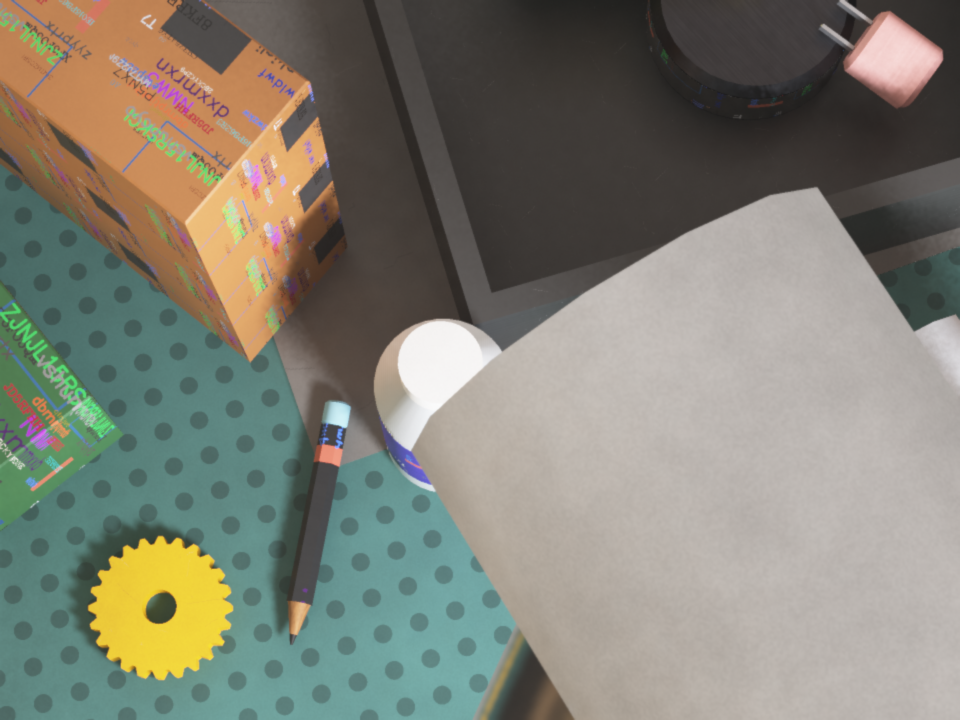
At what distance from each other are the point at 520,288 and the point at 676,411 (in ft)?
1.439

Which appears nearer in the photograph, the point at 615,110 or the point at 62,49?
the point at 62,49

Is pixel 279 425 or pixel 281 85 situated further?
pixel 279 425

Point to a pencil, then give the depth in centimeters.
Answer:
(316, 513), 90.1 centimeters

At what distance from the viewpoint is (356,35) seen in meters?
0.957

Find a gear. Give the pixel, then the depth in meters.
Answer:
(132, 599), 0.895 meters

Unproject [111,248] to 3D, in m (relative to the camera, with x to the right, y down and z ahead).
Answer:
(-0.152, -0.046, 0.924)

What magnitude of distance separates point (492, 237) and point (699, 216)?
0.285ft

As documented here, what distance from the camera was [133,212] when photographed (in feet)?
2.590

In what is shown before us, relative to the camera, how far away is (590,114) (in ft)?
3.102

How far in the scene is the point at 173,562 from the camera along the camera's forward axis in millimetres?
898

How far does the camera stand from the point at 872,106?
946 mm

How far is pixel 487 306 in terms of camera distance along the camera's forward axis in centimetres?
85.3

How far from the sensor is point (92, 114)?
2.423 ft

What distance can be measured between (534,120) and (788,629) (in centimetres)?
55.8

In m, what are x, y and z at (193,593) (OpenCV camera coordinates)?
(-0.114, 0.093, 0.895)

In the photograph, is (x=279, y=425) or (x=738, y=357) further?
(x=279, y=425)

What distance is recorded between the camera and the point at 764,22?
91.7cm

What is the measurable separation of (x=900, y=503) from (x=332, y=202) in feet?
1.570
